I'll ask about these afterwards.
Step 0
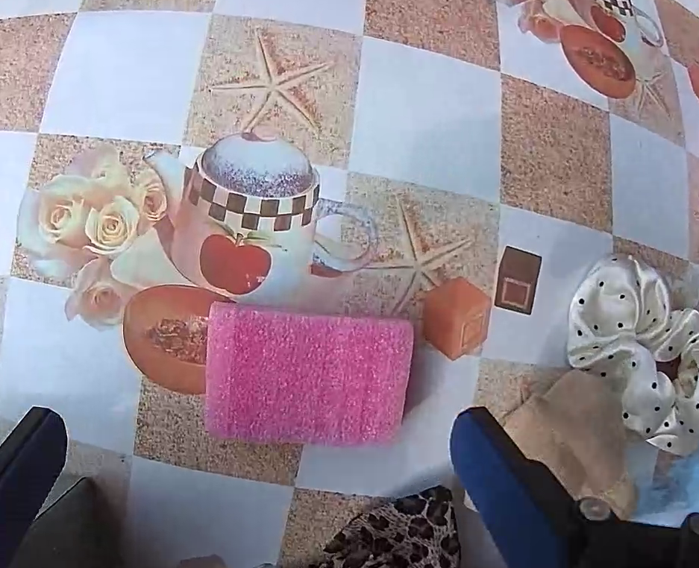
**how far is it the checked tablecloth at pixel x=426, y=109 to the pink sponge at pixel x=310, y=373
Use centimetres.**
11.6 centimeters

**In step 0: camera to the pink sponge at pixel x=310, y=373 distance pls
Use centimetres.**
14.8 centimeters

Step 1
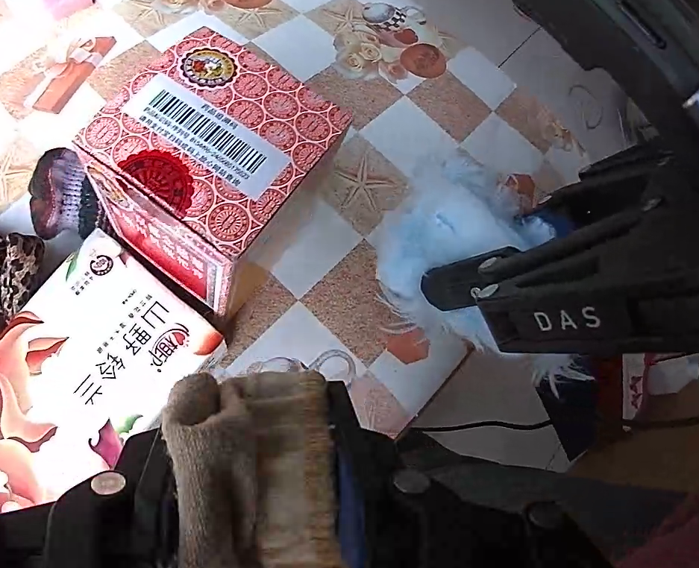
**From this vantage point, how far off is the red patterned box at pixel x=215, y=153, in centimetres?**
14.6 centimeters

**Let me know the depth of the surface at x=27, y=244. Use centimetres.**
19.8 centimeters

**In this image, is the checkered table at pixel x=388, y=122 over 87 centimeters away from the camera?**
no

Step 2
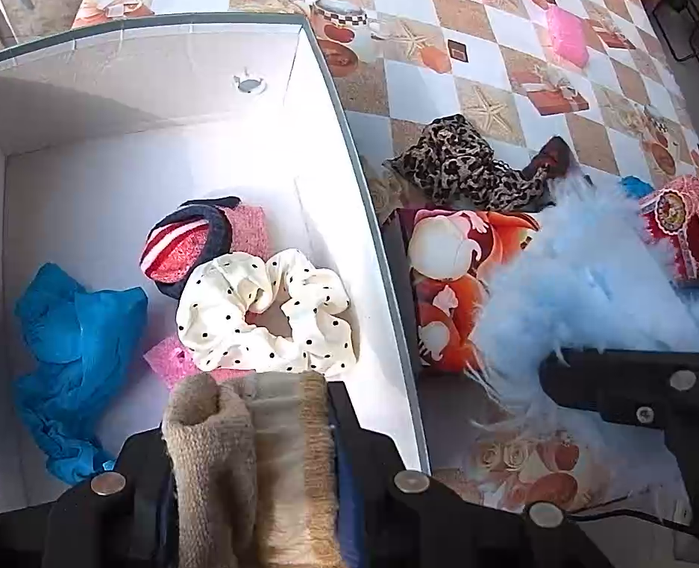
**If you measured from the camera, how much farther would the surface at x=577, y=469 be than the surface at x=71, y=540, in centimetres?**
24.8 centimeters

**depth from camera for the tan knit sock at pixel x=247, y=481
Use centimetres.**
8.1 centimeters

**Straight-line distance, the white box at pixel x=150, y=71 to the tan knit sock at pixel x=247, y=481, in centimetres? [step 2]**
23.8 centimeters

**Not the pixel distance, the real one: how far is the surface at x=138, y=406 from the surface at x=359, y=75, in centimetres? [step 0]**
16.0 centimeters

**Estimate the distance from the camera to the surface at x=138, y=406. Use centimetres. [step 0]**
15.8 centimeters

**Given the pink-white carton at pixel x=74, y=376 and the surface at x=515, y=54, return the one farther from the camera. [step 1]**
the surface at x=515, y=54

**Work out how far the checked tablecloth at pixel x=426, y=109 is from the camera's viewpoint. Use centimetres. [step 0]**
18.0 centimeters

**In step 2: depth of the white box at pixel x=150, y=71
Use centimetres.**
22.8 centimeters

